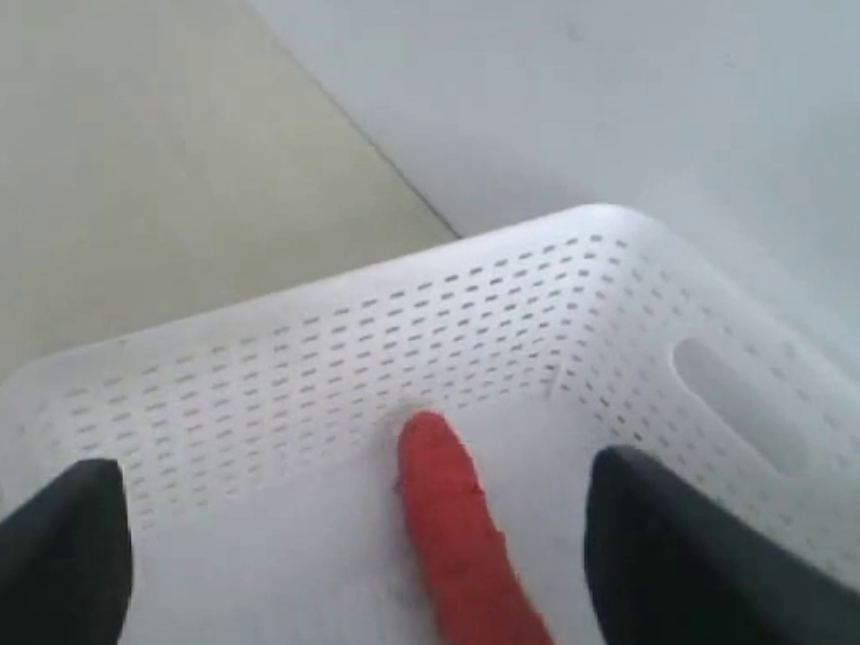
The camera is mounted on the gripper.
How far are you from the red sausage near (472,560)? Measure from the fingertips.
16.4 centimeters

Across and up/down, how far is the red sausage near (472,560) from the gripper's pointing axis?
right 4.0 centimeters, down 10.5 centimeters

